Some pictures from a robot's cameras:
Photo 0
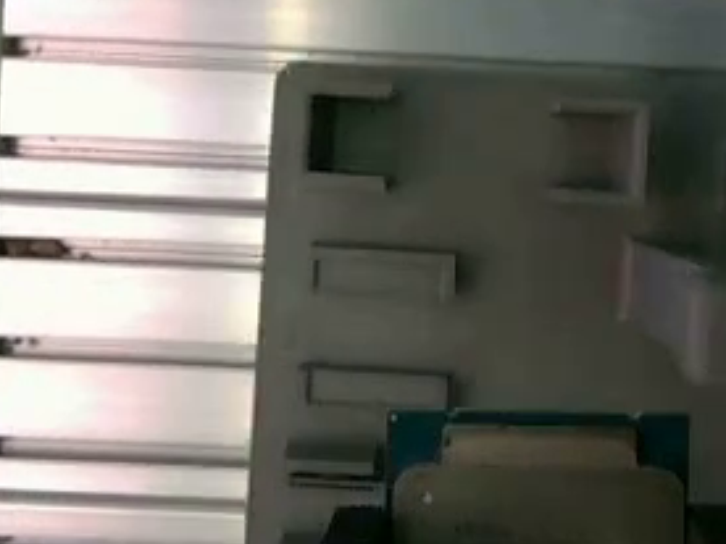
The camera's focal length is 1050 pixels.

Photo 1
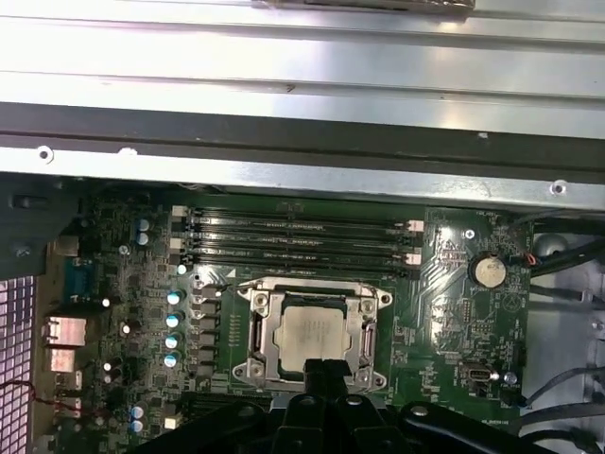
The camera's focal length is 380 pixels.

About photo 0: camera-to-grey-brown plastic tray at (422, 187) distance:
40.7 cm
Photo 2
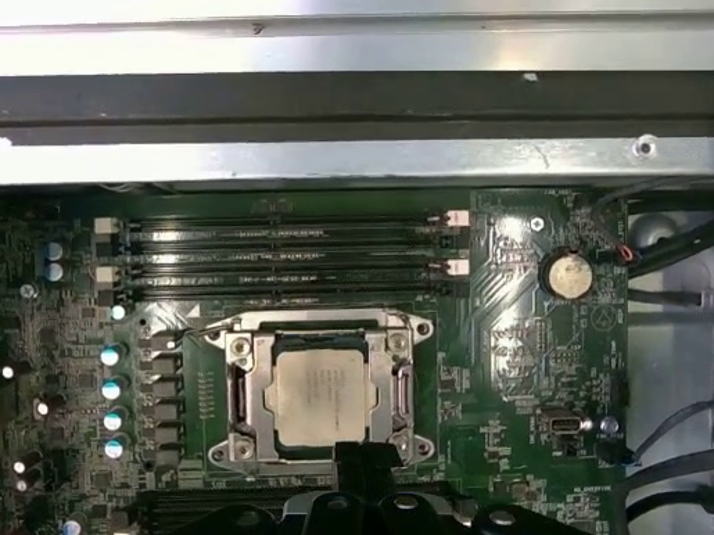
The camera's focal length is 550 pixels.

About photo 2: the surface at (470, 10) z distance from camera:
27.3 cm
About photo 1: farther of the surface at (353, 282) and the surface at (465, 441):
the surface at (353, 282)
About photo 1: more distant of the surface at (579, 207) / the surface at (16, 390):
the surface at (16, 390)
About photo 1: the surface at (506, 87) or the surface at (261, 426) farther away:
the surface at (506, 87)
